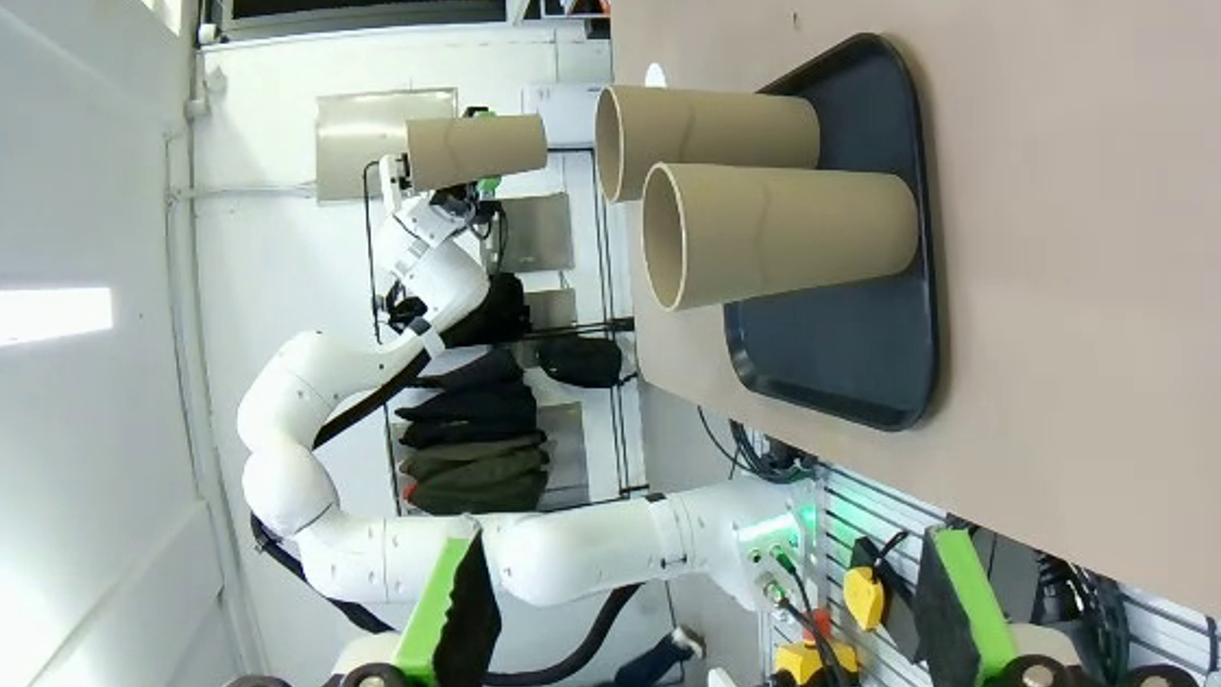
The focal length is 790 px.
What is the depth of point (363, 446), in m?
3.93
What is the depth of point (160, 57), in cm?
308.4
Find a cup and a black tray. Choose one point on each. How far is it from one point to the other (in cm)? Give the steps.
Cup: pixel (731, 234), depth ≈ 42.7 cm
Black tray: pixel (847, 350), depth ≈ 58.5 cm
Gap in the image plane ≈ 11.7 cm
Depth gap = 58.5 - 42.7 = 15.8 cm
Straight-line distance = √(gap in the image plane² + depth gap²) = √(11.7² + 15.8²) = 19.7 cm
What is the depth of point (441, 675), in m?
0.10
